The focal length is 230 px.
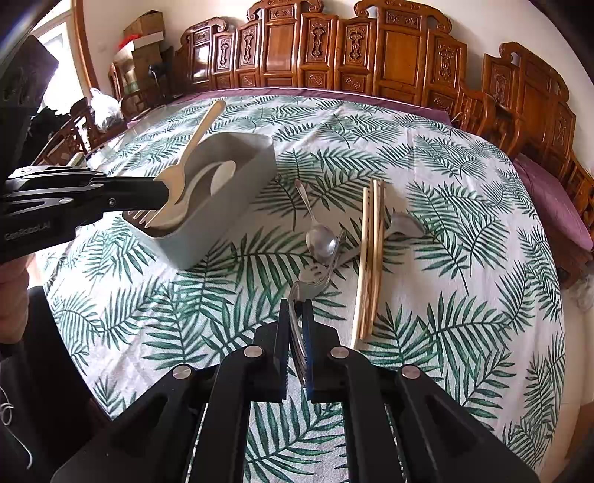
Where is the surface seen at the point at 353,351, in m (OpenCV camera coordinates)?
(0.022, 0.039, 0.080)

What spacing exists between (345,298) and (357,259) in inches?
1.78

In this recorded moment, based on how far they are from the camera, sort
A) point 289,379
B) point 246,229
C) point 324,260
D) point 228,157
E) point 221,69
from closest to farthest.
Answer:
point 289,379
point 324,260
point 246,229
point 228,157
point 221,69

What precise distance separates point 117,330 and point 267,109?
586 mm

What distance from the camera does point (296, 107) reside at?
0.514m

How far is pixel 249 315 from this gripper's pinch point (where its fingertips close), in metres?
0.079

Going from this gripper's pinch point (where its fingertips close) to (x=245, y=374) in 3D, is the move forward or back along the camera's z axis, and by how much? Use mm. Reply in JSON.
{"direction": "back", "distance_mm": 62}

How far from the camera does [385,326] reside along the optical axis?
17.9 cm

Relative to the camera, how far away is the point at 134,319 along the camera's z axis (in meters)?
0.191

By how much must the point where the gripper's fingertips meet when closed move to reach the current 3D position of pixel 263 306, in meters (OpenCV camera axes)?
(-0.030, 0.013, 0.069)

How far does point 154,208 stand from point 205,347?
0.404ft

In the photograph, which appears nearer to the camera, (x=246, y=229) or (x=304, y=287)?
(x=304, y=287)

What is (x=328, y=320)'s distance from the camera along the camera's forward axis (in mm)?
186

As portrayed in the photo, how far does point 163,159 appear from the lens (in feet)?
1.317

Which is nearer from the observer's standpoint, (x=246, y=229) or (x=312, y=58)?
(x=246, y=229)

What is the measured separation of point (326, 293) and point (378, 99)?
111.0 centimetres

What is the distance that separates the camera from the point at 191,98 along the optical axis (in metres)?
1.237

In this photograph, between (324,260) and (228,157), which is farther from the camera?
(228,157)

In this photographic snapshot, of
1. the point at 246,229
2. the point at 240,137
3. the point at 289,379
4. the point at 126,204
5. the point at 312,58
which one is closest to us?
the point at 126,204

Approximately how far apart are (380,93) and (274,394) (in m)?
1.307

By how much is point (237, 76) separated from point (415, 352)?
1.701 meters

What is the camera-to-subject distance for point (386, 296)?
196 mm

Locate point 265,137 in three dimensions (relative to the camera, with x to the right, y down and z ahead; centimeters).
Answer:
(-4.2, -15.7, 28.9)

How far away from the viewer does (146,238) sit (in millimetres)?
199

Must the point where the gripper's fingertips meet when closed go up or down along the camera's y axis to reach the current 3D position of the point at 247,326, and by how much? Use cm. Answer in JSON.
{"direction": "down", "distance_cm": 2.9}

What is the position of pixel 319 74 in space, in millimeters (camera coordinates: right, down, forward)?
(136, -987, 997)

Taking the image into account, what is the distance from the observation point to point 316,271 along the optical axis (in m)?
0.214
